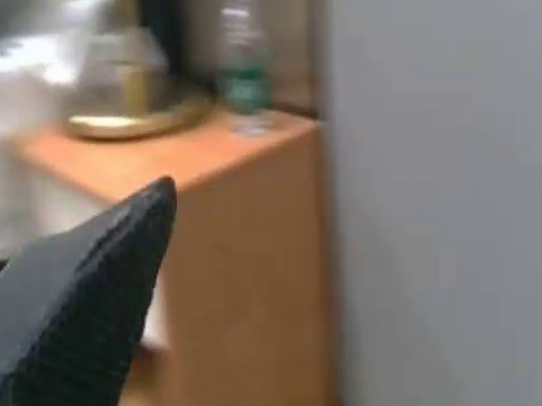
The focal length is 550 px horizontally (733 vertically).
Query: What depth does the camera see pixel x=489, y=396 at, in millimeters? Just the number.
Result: 750
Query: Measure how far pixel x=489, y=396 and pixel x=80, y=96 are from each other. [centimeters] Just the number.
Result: 73.8
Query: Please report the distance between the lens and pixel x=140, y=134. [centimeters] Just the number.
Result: 82.7
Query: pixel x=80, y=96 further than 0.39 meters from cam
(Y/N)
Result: Y
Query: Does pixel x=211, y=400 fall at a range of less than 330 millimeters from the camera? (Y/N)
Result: N
